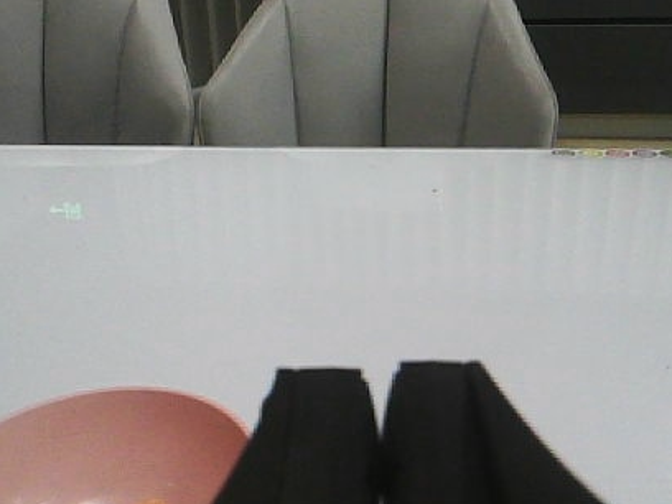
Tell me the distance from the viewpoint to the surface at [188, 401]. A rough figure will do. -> Approximately 14 in
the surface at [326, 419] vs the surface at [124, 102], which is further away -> The surface at [124, 102]
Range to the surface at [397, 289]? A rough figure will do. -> Approximately 23 in
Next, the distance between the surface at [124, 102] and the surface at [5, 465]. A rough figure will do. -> Approximately 34 in
